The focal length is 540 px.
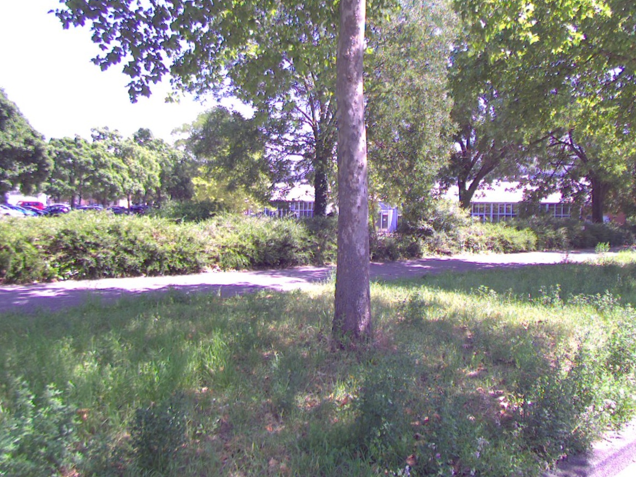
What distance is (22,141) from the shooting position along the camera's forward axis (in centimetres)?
3756

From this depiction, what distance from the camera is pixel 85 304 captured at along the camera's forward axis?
722 centimetres

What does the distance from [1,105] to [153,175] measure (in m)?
36.3

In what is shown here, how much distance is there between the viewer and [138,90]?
7.18 meters

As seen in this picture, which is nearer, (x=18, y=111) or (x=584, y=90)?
(x=584, y=90)

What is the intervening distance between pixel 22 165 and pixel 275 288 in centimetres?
3485

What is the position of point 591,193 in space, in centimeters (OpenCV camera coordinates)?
(2175, -344, 4254)

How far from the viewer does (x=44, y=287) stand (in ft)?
32.3

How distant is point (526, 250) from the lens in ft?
75.2

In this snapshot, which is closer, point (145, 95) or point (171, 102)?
point (145, 95)

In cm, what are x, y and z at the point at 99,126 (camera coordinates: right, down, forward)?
(-2624, -1292, 6406)

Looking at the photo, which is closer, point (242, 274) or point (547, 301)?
point (547, 301)

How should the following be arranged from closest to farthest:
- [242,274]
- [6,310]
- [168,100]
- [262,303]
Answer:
[6,310] < [262,303] < [168,100] < [242,274]

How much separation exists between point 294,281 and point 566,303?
5.38m

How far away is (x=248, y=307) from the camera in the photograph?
7.68 m

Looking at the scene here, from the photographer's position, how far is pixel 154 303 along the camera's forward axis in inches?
304

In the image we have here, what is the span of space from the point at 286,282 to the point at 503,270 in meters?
6.00

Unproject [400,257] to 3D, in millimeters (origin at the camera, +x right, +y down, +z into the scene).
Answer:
(2698, 593, 17412)

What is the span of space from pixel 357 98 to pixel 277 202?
16.5 m

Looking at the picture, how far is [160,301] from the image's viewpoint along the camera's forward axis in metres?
7.79

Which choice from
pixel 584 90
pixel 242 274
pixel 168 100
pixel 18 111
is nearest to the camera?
pixel 168 100

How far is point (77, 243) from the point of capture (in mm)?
10841

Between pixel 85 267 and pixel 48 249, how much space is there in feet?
2.55
